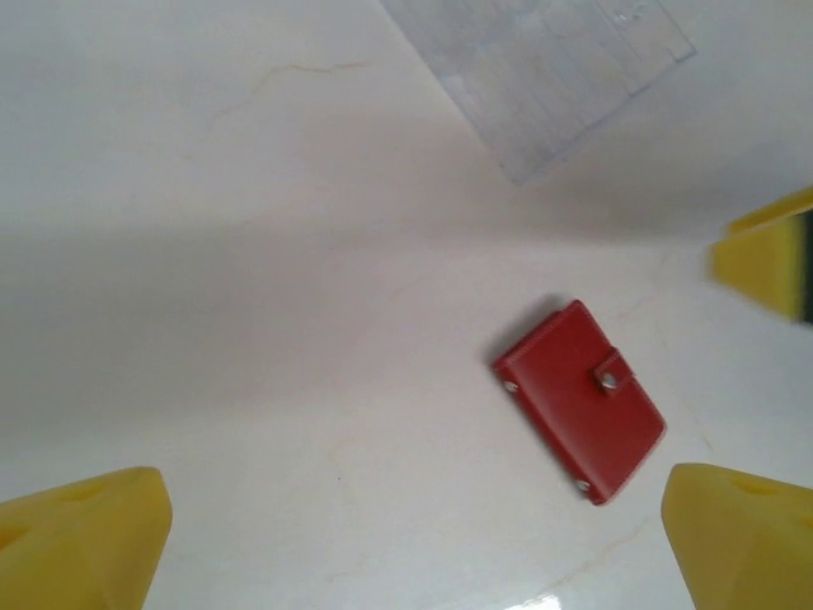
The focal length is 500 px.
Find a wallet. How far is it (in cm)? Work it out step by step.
Location: (581, 400)
Opposite edges: (532, 329), (635, 470)
Size in the image = √((635 - 532)² + (470 - 329)²) = 175 px
True size ≈ 10.6 cm
Distance = focal length · true size / size in the image = 500 · 10.6 / 175 = 30.3 cm
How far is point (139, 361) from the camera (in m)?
0.243
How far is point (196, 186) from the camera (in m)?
0.279
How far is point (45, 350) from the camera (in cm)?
23.1
